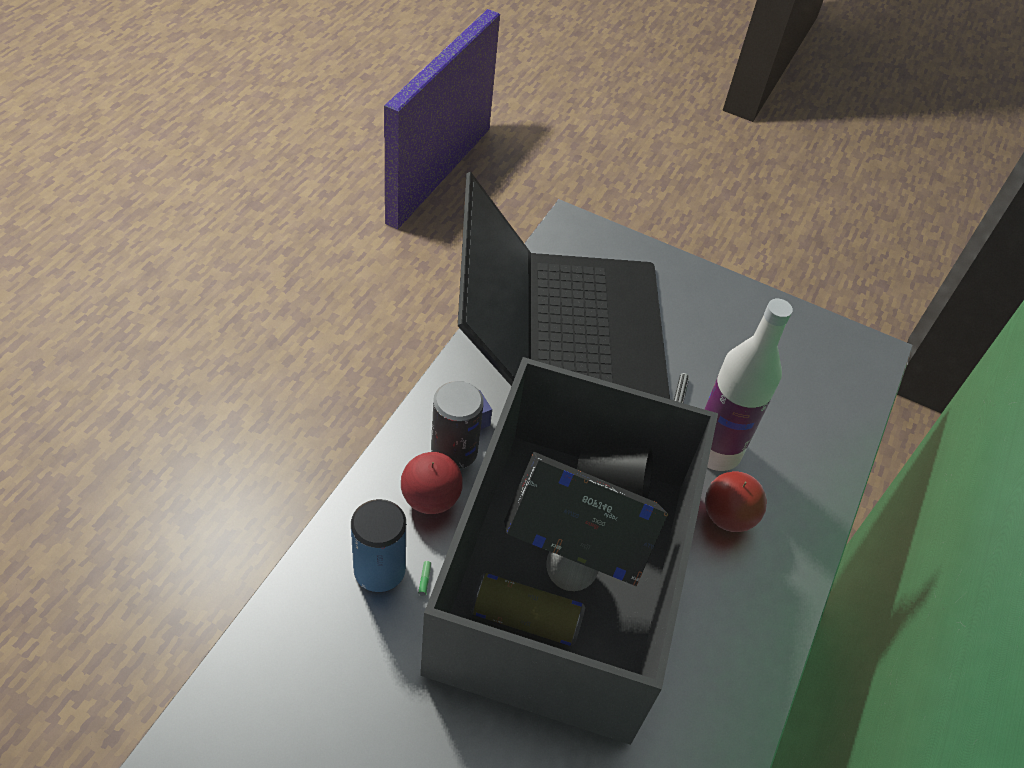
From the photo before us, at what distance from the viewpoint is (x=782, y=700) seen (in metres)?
1.199

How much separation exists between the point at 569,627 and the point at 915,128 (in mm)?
2557

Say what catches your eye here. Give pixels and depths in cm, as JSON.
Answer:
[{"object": "bottle", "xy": [746, 388], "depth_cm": 126.1}]

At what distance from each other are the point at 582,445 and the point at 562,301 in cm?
29.4

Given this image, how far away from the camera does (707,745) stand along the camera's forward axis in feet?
3.790

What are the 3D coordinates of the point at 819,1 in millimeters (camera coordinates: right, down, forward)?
(1045, -1300, 3341)

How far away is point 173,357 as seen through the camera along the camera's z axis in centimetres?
227.8

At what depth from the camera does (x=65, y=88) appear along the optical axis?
9.365 feet

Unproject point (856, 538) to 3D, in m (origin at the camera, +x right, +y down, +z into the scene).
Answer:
(0.684, 0.307, 1.951)

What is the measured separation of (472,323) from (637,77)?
2094mm

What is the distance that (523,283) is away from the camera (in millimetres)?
1554

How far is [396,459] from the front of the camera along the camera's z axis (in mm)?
1364

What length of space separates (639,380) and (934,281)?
5.159 feet

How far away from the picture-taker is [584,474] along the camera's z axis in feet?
3.918

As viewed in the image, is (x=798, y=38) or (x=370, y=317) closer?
(x=370, y=317)

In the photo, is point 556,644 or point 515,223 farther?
point 515,223

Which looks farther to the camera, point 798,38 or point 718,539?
point 798,38

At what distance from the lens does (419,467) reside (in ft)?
4.173
